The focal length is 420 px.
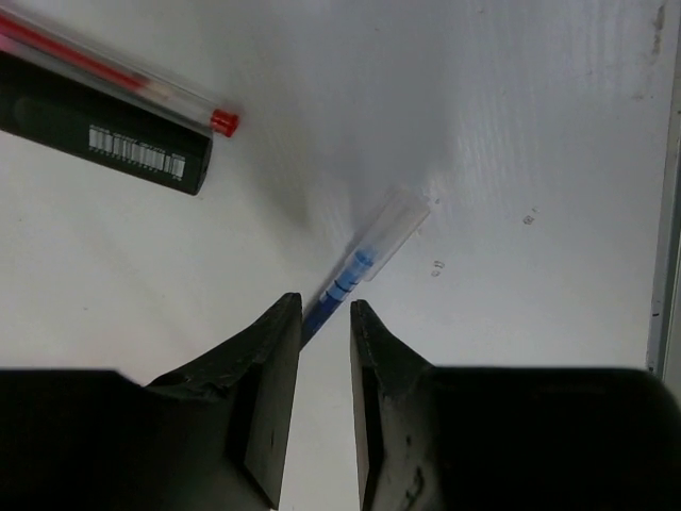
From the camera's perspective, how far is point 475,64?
0.128 metres

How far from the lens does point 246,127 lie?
0.483 feet

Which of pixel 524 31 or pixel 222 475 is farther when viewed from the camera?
pixel 524 31

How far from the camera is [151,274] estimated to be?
195 mm

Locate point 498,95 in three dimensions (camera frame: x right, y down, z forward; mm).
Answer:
(50, -52, 133)

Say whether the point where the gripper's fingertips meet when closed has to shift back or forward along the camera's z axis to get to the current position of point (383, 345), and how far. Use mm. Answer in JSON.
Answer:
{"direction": "back", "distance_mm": 51}

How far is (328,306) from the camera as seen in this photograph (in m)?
0.189

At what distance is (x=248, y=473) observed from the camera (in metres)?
0.077

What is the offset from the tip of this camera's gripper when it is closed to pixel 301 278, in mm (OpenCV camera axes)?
(-11, -8, 38)

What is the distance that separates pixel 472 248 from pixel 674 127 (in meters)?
0.075

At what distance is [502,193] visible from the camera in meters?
0.153

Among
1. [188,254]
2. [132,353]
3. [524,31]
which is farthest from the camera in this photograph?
[132,353]

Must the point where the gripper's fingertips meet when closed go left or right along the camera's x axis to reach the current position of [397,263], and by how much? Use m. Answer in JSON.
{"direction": "right", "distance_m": 0.030}

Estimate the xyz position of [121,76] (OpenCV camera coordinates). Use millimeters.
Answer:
(-72, -61, 137)

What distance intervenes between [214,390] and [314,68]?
106 millimetres

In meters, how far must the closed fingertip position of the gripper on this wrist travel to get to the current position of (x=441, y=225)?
0.056

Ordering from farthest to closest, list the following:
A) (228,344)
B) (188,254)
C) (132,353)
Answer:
1. (132,353)
2. (188,254)
3. (228,344)

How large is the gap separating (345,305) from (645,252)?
0.407ft

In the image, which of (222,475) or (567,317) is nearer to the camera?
(222,475)

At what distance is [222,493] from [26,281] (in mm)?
197

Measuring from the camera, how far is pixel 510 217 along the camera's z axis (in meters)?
0.159

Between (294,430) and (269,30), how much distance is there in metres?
0.226

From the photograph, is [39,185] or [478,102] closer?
[478,102]

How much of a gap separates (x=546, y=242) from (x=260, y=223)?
11.4 cm

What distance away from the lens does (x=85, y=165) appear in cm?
16.3

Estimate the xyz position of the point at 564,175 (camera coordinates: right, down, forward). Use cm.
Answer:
(7.9, -3.0, 14.6)

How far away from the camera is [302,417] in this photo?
0.256 meters
